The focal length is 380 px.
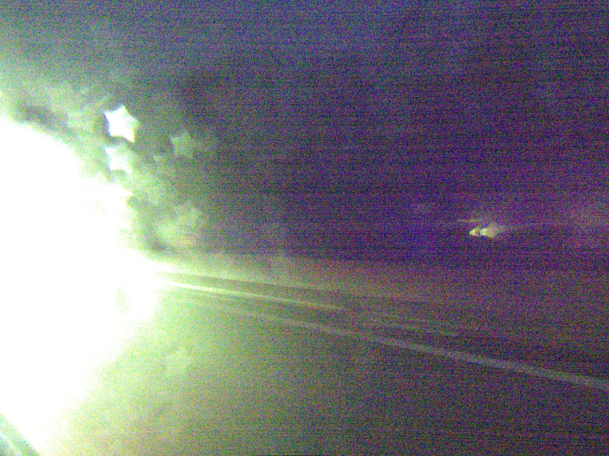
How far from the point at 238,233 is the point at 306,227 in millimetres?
2544

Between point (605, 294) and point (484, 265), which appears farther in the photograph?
point (484, 265)

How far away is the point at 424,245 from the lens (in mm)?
7561

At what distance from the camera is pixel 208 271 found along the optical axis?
31.7 feet

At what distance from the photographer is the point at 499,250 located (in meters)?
6.39

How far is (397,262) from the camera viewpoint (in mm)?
6465

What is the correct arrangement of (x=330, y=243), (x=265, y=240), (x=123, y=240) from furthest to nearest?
(x=123, y=240), (x=265, y=240), (x=330, y=243)

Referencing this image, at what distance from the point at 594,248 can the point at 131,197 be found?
6431 mm

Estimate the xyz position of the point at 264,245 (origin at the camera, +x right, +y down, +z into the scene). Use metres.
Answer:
(-1.08, 0.46, 10.14)

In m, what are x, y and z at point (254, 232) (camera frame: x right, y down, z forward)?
(-1.52, 0.14, 11.58)

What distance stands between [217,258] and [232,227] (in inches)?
115

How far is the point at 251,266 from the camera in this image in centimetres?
870

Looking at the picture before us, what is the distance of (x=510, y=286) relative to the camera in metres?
5.30

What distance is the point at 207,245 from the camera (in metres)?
12.1

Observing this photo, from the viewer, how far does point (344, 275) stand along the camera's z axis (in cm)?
706

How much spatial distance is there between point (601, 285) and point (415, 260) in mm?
2490

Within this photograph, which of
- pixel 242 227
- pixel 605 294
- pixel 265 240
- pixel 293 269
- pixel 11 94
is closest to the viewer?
pixel 11 94

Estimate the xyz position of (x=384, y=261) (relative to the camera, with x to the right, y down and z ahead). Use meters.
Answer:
(1.36, 0.56, 6.54)

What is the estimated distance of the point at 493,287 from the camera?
5460mm

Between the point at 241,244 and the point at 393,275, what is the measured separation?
17.9 ft

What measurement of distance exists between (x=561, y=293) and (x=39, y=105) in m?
5.70

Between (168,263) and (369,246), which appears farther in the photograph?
(168,263)

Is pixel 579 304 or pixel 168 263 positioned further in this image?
pixel 168 263
